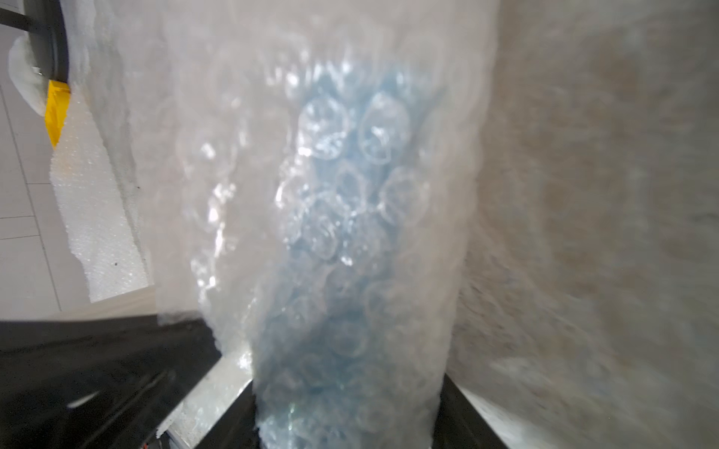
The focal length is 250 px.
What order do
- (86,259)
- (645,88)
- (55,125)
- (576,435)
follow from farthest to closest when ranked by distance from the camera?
(86,259) → (55,125) → (576,435) → (645,88)

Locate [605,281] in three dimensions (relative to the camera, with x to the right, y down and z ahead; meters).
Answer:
(0.072, 0.012, 0.070)

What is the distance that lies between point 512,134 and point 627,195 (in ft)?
0.103

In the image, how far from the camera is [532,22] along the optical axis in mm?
69

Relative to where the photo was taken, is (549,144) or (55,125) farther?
(55,125)

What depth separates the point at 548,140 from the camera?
72 millimetres

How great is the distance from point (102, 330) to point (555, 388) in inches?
5.94

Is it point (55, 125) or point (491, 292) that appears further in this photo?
point (55, 125)

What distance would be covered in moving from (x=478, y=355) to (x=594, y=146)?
0.234 ft

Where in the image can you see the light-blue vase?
[350, 233]

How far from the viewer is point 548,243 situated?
0.076 meters

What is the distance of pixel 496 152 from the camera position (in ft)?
0.259

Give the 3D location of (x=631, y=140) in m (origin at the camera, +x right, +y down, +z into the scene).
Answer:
(0.070, -0.022, 0.063)

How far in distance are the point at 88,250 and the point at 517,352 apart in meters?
0.625

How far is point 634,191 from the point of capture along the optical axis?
0.210ft

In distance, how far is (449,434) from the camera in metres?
0.071

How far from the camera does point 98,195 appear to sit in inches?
13.57

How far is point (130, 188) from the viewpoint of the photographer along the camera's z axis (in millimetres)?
276
